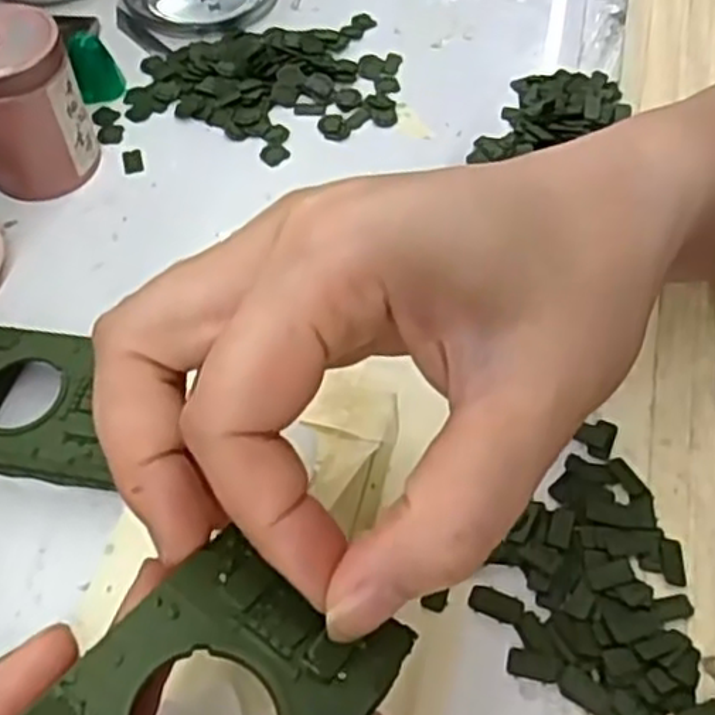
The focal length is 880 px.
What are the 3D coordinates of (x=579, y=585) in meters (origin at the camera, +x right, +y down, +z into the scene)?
(0.066, 0.066, 0.268)

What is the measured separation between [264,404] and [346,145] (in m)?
0.24

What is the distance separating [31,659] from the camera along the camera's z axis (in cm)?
16.0

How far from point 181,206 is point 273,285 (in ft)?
0.68

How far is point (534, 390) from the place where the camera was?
17.0cm

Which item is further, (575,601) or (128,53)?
(128,53)

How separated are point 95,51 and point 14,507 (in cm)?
20.5

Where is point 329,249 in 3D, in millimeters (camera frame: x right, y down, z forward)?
(-5, -20, 162)

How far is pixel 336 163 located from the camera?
14.77 inches

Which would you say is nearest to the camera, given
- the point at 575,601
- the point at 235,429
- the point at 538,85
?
the point at 235,429

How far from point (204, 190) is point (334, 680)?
23.9 cm

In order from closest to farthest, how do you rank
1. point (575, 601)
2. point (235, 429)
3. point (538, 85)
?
point (235, 429) → point (575, 601) → point (538, 85)

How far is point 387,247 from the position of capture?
0.16 metres

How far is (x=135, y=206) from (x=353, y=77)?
118 mm

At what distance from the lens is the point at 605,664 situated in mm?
253

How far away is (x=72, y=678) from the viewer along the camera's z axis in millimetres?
159

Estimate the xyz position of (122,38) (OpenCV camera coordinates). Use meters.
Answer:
(-0.114, -0.156, 0.422)

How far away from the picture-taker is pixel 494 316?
169 millimetres

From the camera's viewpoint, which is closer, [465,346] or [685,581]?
[465,346]

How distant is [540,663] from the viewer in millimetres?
258

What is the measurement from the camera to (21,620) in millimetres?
275

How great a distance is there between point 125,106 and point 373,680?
0.30 m

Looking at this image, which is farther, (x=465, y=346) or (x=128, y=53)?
(x=128, y=53)
